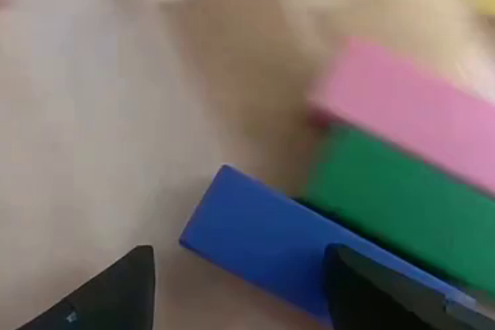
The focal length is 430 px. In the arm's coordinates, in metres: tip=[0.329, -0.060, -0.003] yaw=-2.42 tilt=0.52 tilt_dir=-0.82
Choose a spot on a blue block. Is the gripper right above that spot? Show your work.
Blue block: pixel (281, 249)
Where the gripper would land: (250, 263)
Offset right in the image ≈ 0.007 m
Offset up in the image ≈ 0.003 m
Image right, in the arm's axes = (cos(yaw), sin(yaw)) = (cos(-2.42), sin(-2.42)) = (-0.751, -0.661)
Image up, in the arm's axes = (-sin(yaw), cos(yaw)) = (0.661, -0.751)
Move = offset right * image right + offset up * image up = 0.007 * (-0.751, -0.661) + 0.003 * (0.661, -0.751) = (-0.003, -0.007) m
Goal = tip + move = (0.329, -0.060) + (-0.003, -0.007) = (0.326, -0.067) m
Length of the move = sqrt((-0.003)^2 + (-0.007)^2) = 0.008 m
Lined up (within 0.02 m)? 0.008 < 0.02, so yes
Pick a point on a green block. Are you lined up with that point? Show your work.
Green block: pixel (441, 221)
Where the gripper would land: (250, 263)
Offset right in the image ≈ 0.043 m
Offset up in the image ≈ 0.009 m
Image right, in the arm's axes = (cos(yaw), sin(yaw)) = (cos(-2.42), sin(-2.42)) = (-0.751, -0.661)
Image up, in the arm's axes = (-sin(yaw), cos(yaw)) = (0.661, -0.751)
Move = offset right * image right + offset up * image up = 0.043 * (-0.751, -0.661) + 0.009 * (0.661, -0.751) = (-0.026, -0.035) m
Goal = tip + move = (0.329, -0.060) + (-0.026, -0.035) = (0.303, -0.095) m
Length of the move = sqrt((-0.026)^2 + (-0.035)^2) = 0.044 m
Lined up (within 0.02 m)? 0.044 >= 0.02, so no
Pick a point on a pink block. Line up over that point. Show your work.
Pink block: pixel (441, 123)
Where the gripper would land: (250, 263)
Offset right in the image ≈ 0.045 m
Offset up in the image ≈ 0.033 m
Image right, in the arm's axes = (cos(yaw), sin(yaw)) = (cos(-2.42), sin(-2.42)) = (-0.751, -0.661)
Image up, in the arm's axes = (-sin(yaw), cos(yaw)) = (0.661, -0.751)
Move = offset right * image right + offset up * image up = 0.045 * (-0.751, -0.661) + 0.033 * (0.661, -0.751) = (-0.012, -0.055) m
Goal = tip + move = (0.329, -0.060) + (-0.012, -0.055) = (0.317, -0.115) m
Length of the move = sqrt((-0.012)^2 + (-0.055)^2) = 0.056 m
Already lined up (within 0.02 m)? 0.056 >= 0.02, so no
